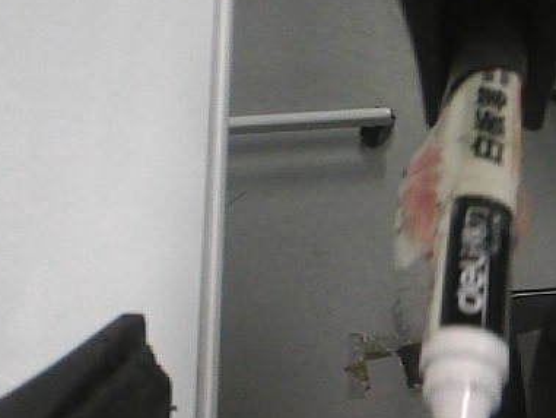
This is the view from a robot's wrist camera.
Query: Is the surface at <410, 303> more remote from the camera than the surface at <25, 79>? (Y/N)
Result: Y.
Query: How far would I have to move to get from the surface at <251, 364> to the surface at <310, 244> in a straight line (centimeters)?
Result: 21.8 centimetres.
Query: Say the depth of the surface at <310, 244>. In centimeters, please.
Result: 121.1 centimetres.
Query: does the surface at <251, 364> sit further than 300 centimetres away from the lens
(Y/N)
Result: N.
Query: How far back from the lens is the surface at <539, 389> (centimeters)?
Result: 11.1 centimetres.
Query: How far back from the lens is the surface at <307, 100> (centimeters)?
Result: 130.6 centimetres.
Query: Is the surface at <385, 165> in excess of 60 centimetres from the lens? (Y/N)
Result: Y.
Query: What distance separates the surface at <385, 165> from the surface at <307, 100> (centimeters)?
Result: 19.4 centimetres.
